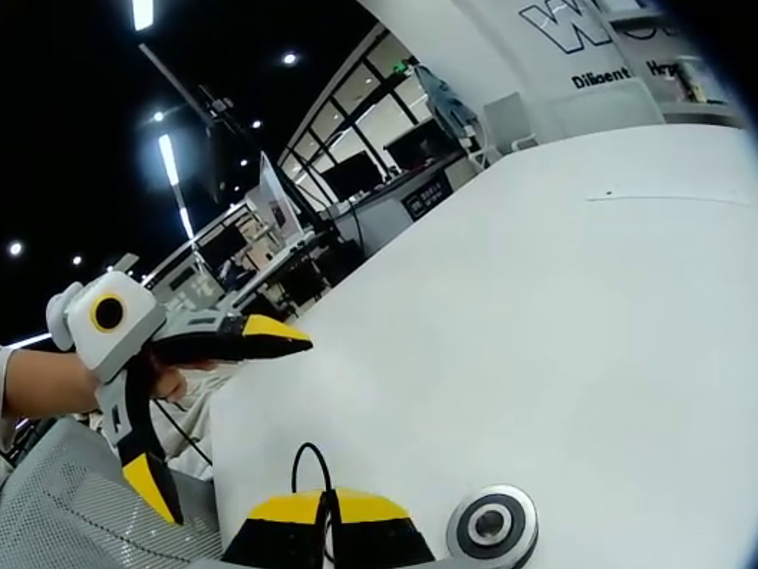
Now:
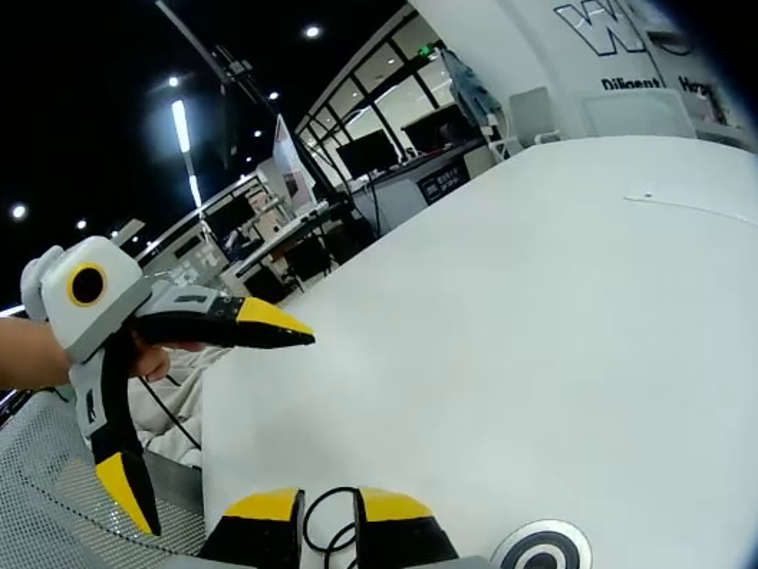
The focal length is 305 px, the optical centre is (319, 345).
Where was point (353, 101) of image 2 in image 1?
[335, 123]
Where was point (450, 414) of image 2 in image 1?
[429, 409]
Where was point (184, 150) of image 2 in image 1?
[173, 183]
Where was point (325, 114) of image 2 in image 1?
[308, 139]
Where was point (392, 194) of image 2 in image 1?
[379, 214]
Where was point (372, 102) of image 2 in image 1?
[353, 123]
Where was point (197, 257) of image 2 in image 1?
[192, 288]
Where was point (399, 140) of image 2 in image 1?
[382, 159]
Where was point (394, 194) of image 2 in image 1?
[380, 214]
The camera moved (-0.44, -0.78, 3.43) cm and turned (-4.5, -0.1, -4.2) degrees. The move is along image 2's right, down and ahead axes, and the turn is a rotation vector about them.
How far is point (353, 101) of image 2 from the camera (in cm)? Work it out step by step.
Same point in image 1: (335, 123)
Lens distortion: too large to triangulate
Estimated depth: about 310.6 cm
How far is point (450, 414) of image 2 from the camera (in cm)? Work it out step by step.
Same point in image 1: (429, 409)
Lens distortion: too large to triangulate
Estimated depth: about 17.3 cm
